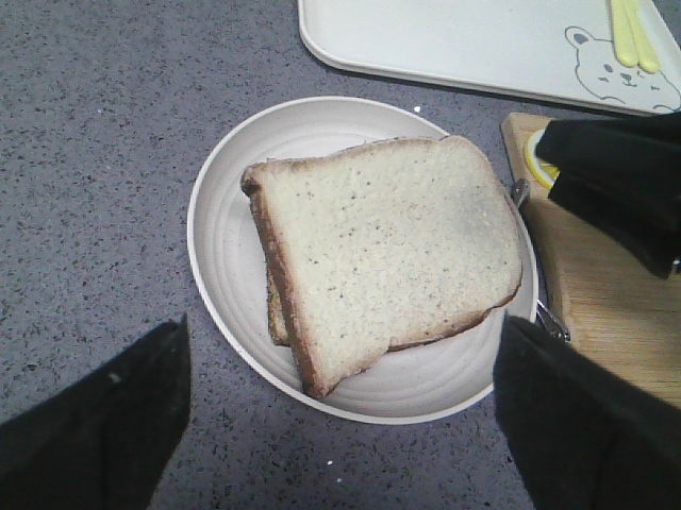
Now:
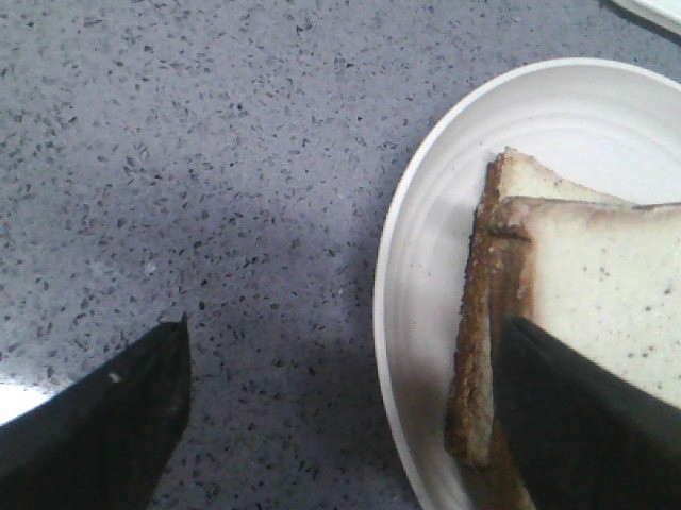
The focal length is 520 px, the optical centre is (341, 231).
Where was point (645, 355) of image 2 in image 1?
[350, 234]
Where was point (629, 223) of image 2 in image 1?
[316, 165]
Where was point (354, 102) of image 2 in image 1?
[168, 159]
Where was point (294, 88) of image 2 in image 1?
[124, 159]
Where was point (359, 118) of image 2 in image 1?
[173, 167]
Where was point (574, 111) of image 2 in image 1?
[315, 131]
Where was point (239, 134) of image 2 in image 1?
[92, 193]
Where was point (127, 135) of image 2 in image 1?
[15, 210]
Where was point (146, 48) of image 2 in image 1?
[19, 158]
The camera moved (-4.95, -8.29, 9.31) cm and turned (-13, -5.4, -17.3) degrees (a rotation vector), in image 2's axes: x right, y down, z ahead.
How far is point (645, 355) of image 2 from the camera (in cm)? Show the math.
Match in image 1: (350, 234)
Lens distortion: small
Without the rotation = (350, 234) rotated by (13, 5.4, 17.3) degrees = (416, 126)
Disparity in x = 416 − 645 = -229 px
Pixels from centre = 416 − 341 = 75 px
Depth = (focal length × move right − pixels from centre × move ahead) / disparity = (520 × (-4.95) − 75 × 9.31) / (-229) = (-2574 − 698.25) / (-229) = -3272.25 / (-229) = 14.3 cm
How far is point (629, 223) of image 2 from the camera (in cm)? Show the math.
Match in image 1: (316, 165)
Lens distortion: small
Without the rotation = (316, 165) rotated by (13, 5.4, 17.3) degrees = (405, 44)
Disparity in x = 405 − 629 = -224 px
Pixels from centre = 405 − 341 = 64 px
Depth = (focal length × move right − pixels from centre × move ahead) / disparity = (520 × (-4.95) − 64 × 9.31) / (-224) = (-2574 − 595.84) / (-224) = -3169.84 / (-224) = 14.2 cm
